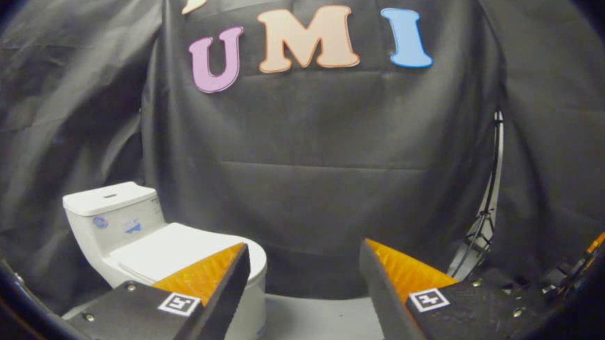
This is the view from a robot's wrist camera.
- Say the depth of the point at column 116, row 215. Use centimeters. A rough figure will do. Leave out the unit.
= 56
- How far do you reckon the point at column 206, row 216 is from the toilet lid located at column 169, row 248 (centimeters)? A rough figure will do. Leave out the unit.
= 36
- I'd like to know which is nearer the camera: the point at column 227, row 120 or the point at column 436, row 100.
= point at column 436, row 100
